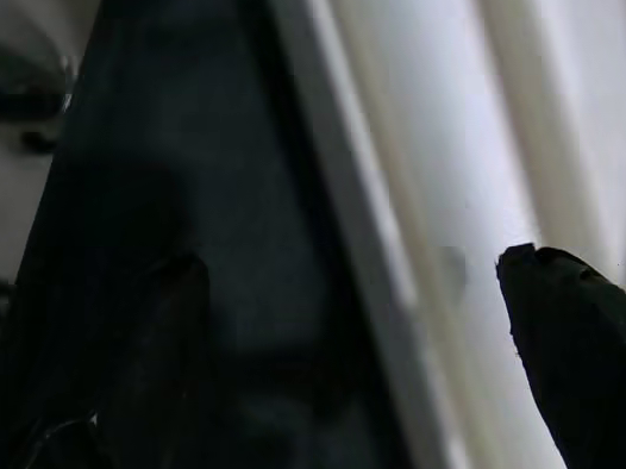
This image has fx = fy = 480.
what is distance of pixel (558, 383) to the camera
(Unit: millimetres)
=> Approximately 77 millimetres.
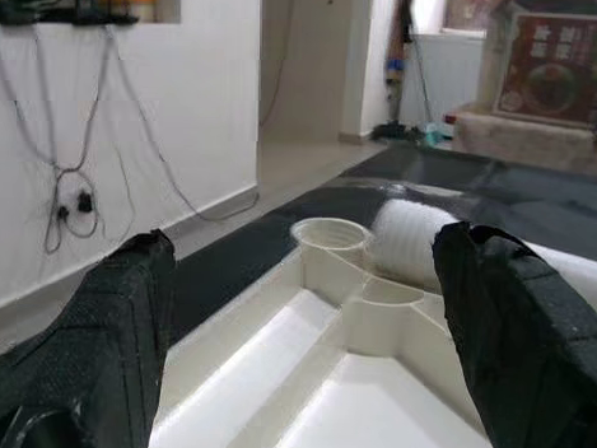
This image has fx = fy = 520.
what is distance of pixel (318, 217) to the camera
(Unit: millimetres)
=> Approximately 464 millimetres.
